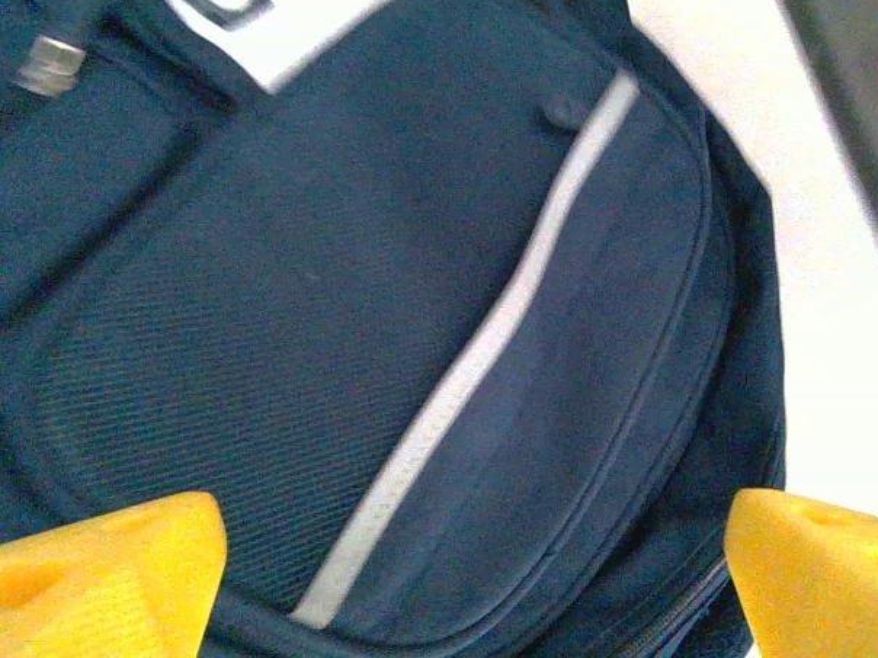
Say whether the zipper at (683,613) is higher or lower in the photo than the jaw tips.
lower
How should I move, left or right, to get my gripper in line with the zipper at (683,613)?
right
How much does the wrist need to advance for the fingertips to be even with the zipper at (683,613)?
around 5.7cm
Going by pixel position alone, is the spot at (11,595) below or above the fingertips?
below
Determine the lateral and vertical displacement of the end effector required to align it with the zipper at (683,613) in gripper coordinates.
7.0cm right, 10.0cm down
